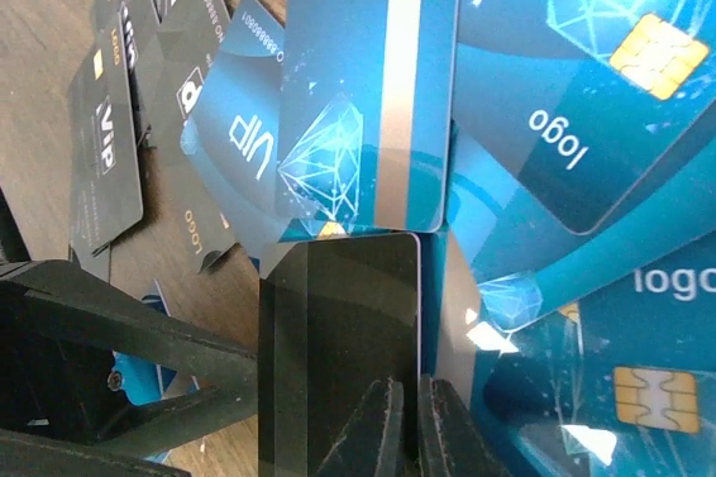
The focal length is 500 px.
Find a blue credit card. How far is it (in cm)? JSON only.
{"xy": [625, 39], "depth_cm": 7.2}
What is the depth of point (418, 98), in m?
0.098
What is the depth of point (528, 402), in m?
0.084
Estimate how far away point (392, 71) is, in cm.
10.2
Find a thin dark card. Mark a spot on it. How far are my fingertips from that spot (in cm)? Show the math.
Where the fingertips would meet: at (410, 408), depth ≈ 9.5 cm
Thin dark card: at (105, 198), depth ≈ 20.5 cm
Forward = object depth - fingertip depth = 20.5 - 9.5 = 11.0 cm
Right of the fingertips ≈ -12.6 cm
Down from the fingertips ≈ -4.8 cm
Straight-line distance = sqrt(forward^2 + right^2 + down^2) = sqrt(11.0^2 + (-12.6)^2 + (-4.8)^2) = 17.4 cm
